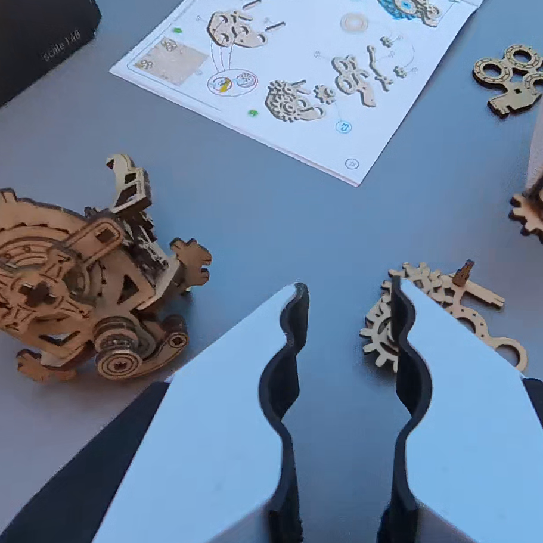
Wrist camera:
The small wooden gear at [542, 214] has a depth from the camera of 0.149 m.
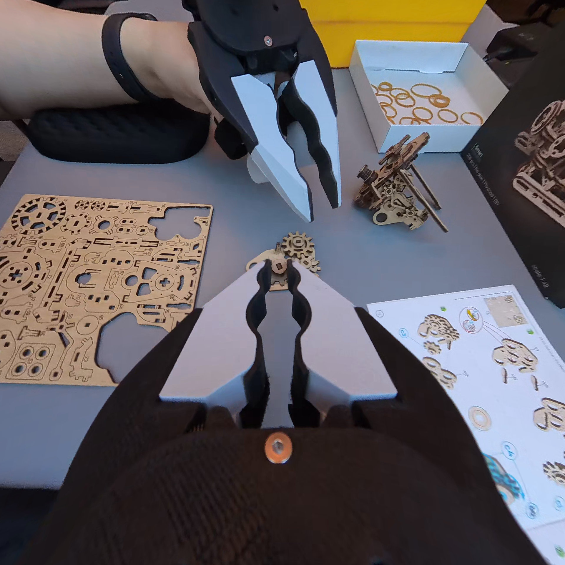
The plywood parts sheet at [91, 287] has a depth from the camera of 0.193 m.
